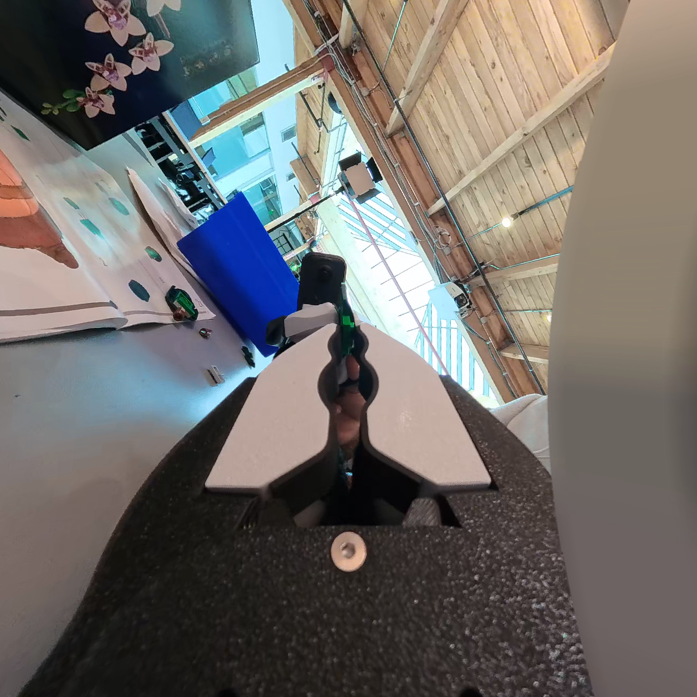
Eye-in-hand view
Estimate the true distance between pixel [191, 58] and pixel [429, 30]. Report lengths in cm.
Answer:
367.5 cm
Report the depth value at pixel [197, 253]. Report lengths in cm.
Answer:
36.7 cm
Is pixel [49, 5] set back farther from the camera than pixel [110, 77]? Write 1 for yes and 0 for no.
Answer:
0
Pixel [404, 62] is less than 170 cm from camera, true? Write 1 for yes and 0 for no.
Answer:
0
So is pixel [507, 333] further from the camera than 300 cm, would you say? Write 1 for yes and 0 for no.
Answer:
1
